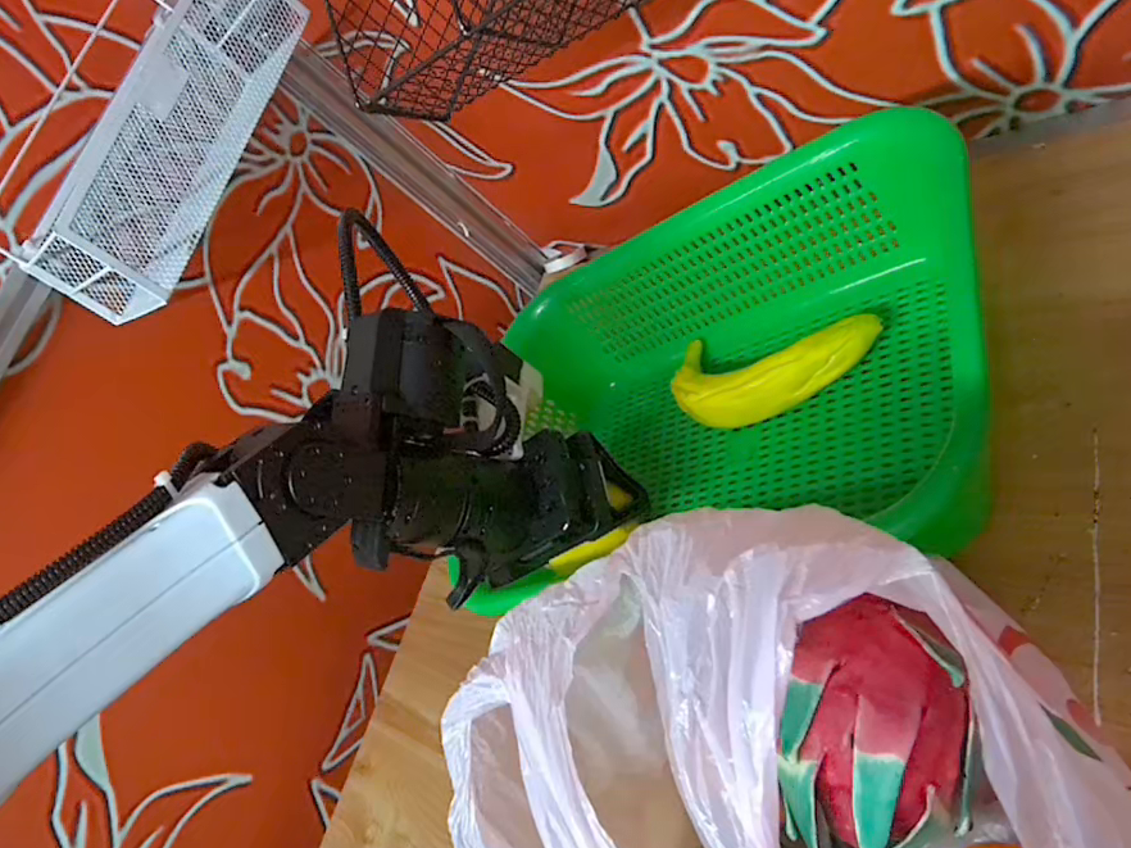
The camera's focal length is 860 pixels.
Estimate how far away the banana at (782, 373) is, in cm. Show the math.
Actual span ≈ 12.7 cm
Edges: (673, 391), (858, 362)
Span in pixels = √((858 - 673)² + (391 - 362)²) = 187 px
Depth = focal length × actual span / span in pixels = 860 × 12.7 / 187 = 58.4 cm
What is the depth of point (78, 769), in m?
0.700
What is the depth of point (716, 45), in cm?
61.9
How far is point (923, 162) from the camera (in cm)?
49.6
